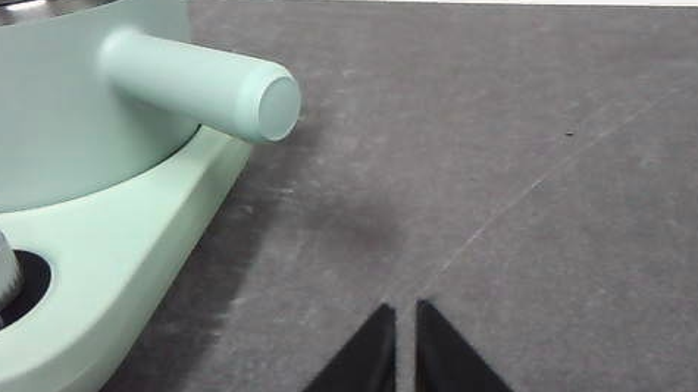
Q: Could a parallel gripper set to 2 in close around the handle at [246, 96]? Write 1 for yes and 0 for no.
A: 1
